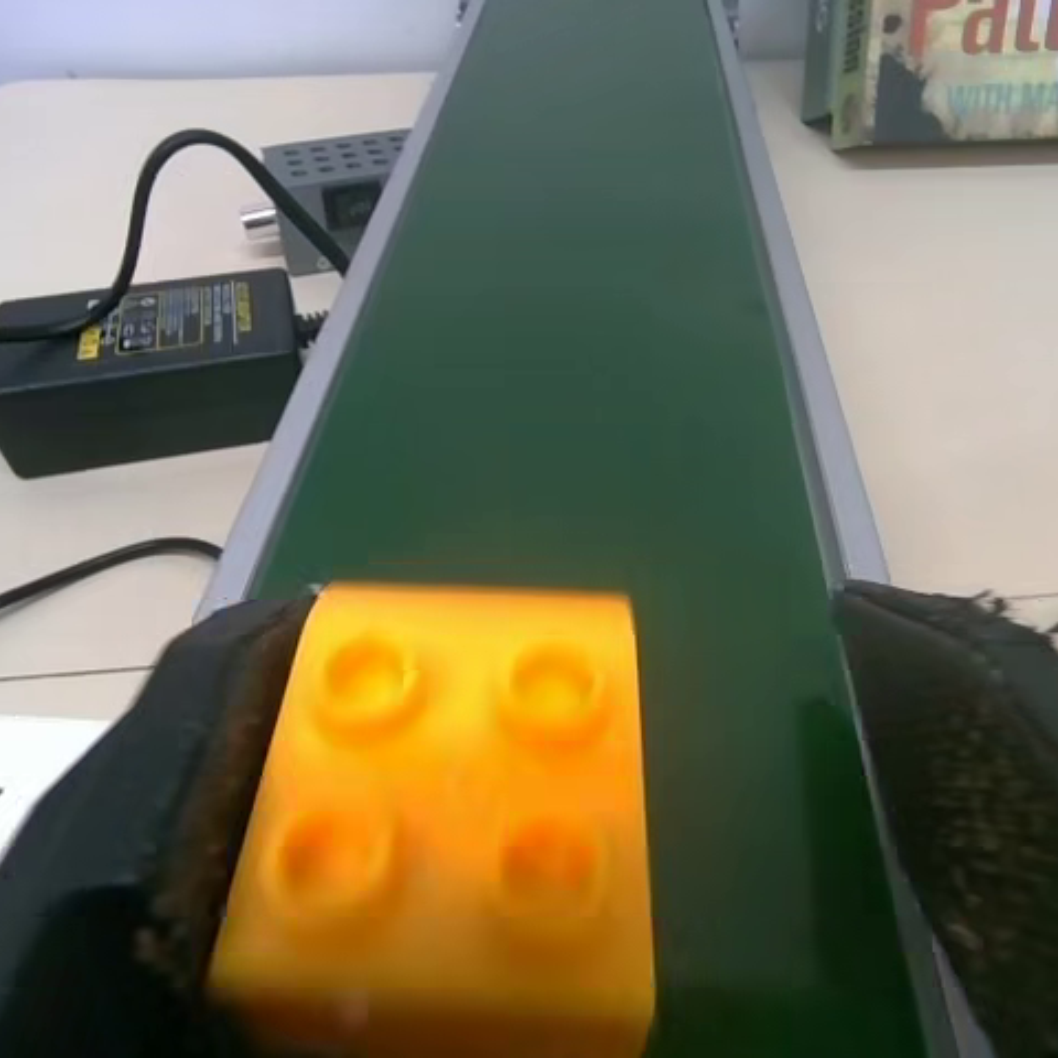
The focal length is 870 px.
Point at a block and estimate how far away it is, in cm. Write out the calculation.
Position in the image: (444, 803)
Edge pixels: (250, 821), (644, 821)
Apparent span = 644 - 250 = 394 px
Real span ≈ 3.3 cm
Depth = focal length * real span / apparent span = 870 * 3.3 / 394 = 7.3 cm
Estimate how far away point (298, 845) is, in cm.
7.1
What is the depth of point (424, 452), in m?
0.14
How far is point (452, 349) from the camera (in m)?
0.16
